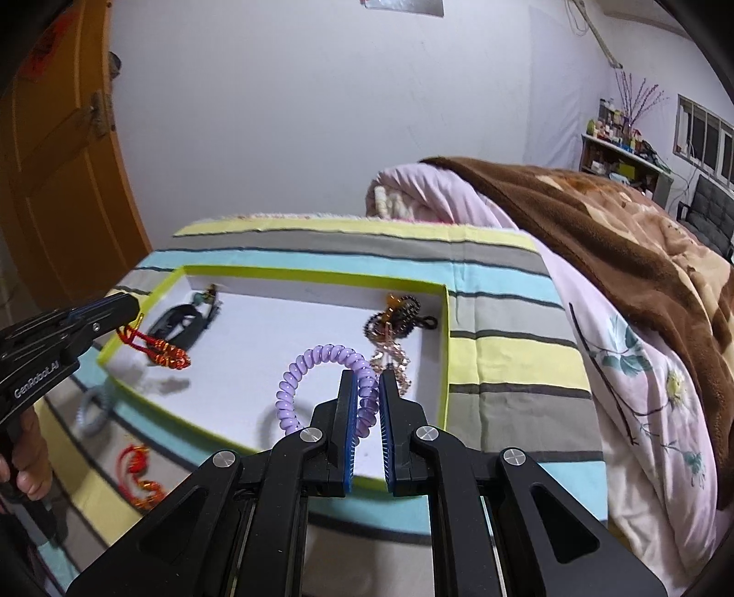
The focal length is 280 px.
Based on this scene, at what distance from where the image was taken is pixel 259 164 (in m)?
1.064

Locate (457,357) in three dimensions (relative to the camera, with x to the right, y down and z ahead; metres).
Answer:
(0.068, 0.036, 0.200)

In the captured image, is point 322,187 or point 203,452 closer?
point 203,452

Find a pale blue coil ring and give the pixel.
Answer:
(92,413)

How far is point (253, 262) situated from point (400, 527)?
303 millimetres

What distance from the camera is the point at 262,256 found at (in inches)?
12.82

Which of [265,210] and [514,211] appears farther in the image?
[265,210]

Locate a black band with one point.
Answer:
[179, 321]

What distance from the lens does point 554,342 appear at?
197 mm

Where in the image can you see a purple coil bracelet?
(315,359)

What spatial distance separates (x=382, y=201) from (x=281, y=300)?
1.506ft

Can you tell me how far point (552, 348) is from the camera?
193mm

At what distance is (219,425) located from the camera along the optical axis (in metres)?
0.161

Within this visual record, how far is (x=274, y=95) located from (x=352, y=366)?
1.237 metres

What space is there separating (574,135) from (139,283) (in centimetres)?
241.3

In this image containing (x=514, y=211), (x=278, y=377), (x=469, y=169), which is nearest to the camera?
(x=278, y=377)

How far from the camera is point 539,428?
14.5 centimetres

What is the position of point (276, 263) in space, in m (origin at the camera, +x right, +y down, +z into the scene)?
(-0.100, -0.051, 0.309)

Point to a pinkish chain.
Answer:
(401,360)

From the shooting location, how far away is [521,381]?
17.3 cm

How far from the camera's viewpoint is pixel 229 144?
96.3cm

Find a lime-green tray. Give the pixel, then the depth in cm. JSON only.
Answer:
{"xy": [447, 348], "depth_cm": 16.7}
